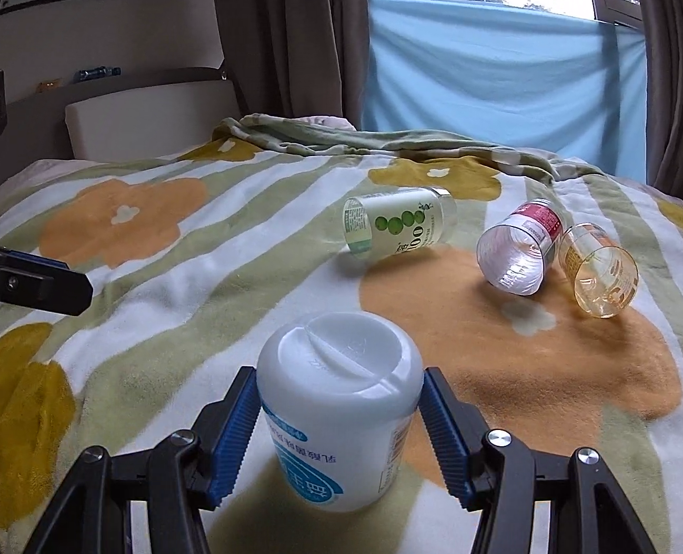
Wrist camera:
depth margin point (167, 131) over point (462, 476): 78.2 cm.
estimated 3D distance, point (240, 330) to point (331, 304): 7.2 cm.
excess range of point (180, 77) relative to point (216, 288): 61.8 cm.
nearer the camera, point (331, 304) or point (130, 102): Point (331, 304).
